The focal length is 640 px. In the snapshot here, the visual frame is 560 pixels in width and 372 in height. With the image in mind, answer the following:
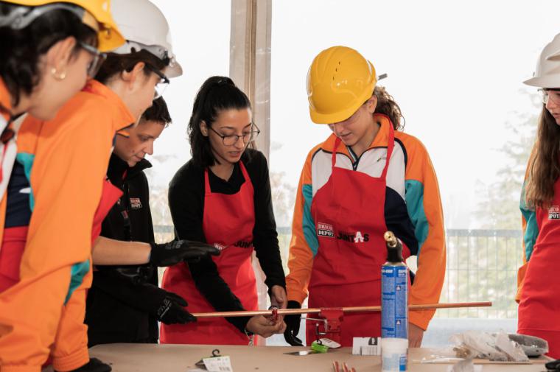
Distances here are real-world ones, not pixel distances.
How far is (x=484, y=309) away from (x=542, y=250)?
1.13 metres

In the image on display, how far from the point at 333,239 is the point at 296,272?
0.19 meters

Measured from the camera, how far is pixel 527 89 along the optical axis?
3191 mm

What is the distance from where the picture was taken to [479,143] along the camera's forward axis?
3.21 meters

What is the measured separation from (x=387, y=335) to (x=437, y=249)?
2.12 ft

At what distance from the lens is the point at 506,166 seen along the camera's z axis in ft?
10.6

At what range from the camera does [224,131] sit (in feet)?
7.75

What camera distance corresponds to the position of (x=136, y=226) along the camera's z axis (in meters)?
2.26

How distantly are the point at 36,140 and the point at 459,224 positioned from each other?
2461 mm

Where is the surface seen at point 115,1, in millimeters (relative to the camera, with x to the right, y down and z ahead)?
(-442, -494, 1709)

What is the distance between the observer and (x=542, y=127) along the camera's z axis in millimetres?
2387

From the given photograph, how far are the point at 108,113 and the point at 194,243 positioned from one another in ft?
2.23

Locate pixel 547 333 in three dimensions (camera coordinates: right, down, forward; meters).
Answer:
(0.93, 0.51, 2.22)

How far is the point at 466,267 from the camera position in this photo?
3.31 meters

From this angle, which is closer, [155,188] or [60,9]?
[60,9]

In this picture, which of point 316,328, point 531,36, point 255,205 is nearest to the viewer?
point 316,328

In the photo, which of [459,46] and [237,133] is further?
[459,46]

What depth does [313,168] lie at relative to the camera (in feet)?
7.71

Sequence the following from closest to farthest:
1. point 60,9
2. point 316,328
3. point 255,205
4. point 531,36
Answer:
point 60,9 → point 316,328 → point 255,205 → point 531,36

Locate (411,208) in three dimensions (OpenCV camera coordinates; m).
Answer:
(0.45, 0.08, 2.17)

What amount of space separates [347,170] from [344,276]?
37 cm

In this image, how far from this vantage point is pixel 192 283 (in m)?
2.48

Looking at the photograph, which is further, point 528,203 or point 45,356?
point 528,203
